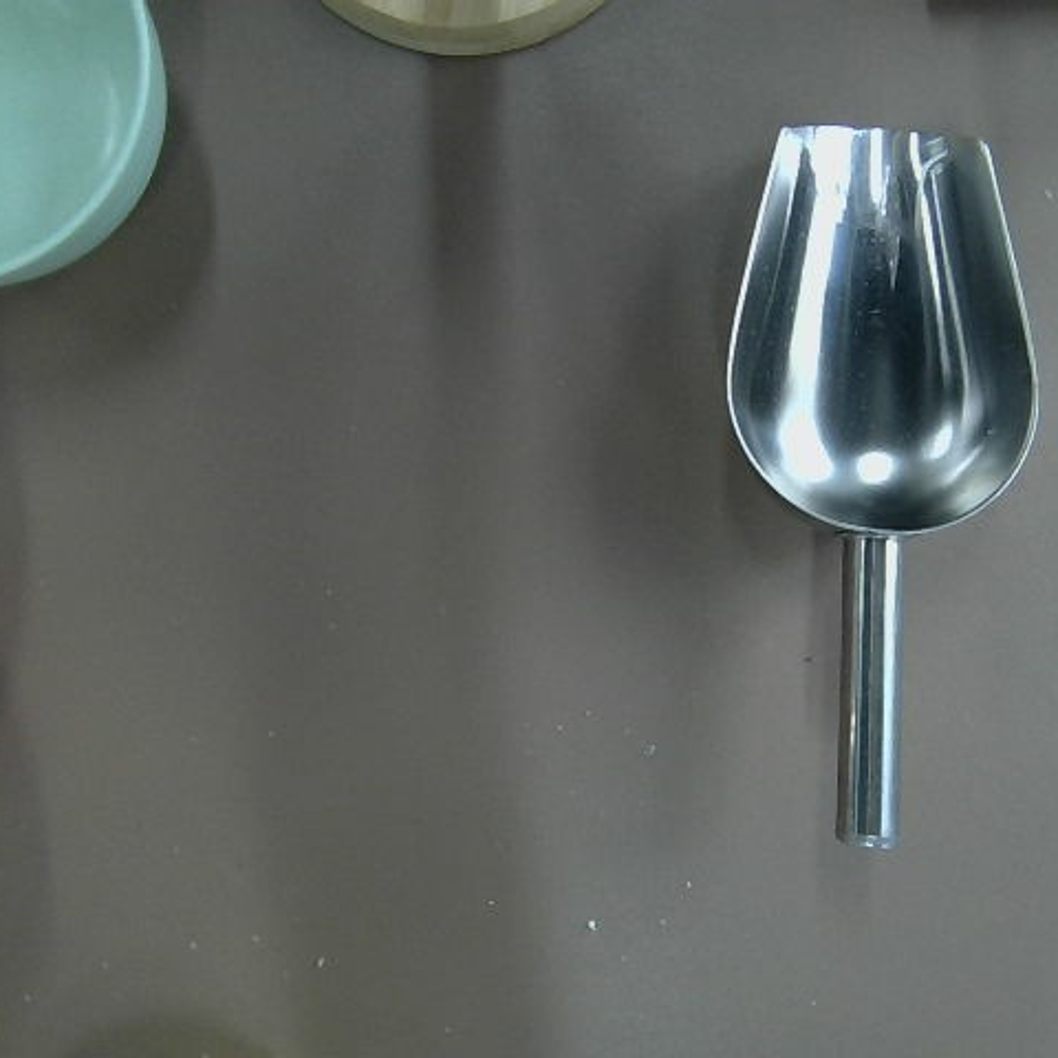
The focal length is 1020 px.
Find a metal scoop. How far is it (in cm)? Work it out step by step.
Pixel: (880, 375)
Endpoints: (881, 128), (881, 845)
Span in the image = 845 − 128 = 717 px
Physical span ≈ 23.4 cm
Depth = focal length × physical span ÷ span in the image = 1020 × 23.4 ÷ 717 = 33.3 cm
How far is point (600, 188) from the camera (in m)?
0.358
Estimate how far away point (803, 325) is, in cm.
33.3
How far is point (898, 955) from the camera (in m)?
0.360
